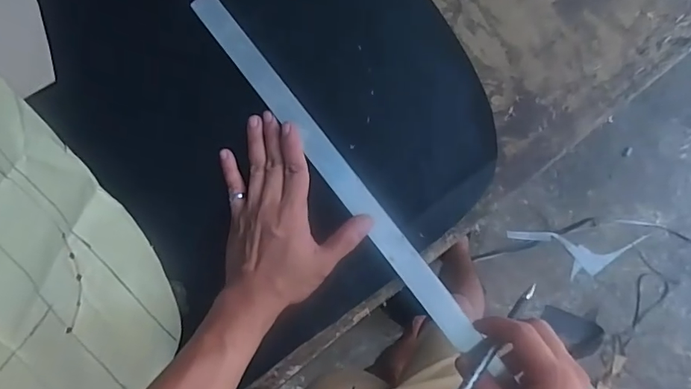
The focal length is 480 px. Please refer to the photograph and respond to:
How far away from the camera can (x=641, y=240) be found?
122.3cm

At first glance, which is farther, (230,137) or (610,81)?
(230,137)

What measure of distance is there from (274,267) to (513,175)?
0.23 meters

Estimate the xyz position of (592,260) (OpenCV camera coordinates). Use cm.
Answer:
(65.8, 17.5, 125.4)

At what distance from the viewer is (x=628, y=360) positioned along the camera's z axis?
1.22 meters

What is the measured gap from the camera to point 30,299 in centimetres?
51.4

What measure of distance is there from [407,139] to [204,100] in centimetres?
26.4

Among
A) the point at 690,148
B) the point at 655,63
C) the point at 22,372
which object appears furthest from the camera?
the point at 690,148

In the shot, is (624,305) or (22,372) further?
(624,305)

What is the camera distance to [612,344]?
48.49 inches

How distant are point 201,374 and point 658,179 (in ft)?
4.20

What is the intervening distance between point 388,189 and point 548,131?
6.13 inches

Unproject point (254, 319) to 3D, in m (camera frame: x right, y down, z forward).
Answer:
(-0.078, 0.107, 0.410)

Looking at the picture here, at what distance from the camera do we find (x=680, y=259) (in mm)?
1219

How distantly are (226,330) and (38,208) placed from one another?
0.879 feet

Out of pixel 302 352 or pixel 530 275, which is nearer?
pixel 302 352

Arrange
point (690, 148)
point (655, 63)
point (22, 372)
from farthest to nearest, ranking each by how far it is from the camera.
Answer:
point (690, 148)
point (22, 372)
point (655, 63)

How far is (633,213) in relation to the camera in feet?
4.05

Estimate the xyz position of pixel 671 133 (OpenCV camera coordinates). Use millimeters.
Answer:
(859, -161, 1235)

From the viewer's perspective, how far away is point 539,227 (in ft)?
4.23

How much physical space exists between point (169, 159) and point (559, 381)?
0.46 metres

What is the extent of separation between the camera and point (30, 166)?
0.51 metres

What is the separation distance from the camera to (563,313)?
1.27m
